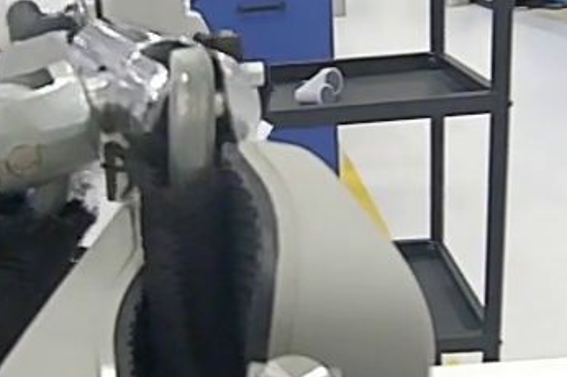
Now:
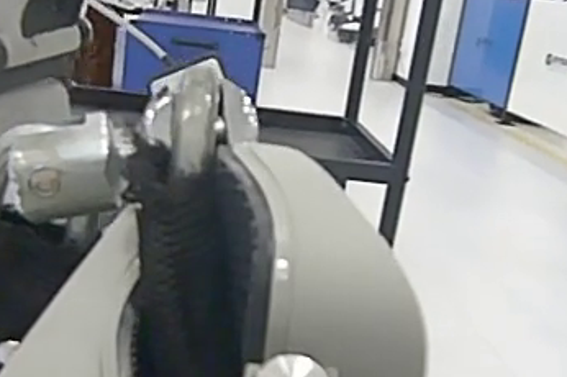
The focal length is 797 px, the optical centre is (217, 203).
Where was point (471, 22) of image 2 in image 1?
out of view
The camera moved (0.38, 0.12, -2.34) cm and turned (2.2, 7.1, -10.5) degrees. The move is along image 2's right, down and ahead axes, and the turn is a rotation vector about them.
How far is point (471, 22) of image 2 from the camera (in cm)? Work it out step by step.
In image 1: out of view, so can't triangulate
Estimated depth ≈ 569.8 cm
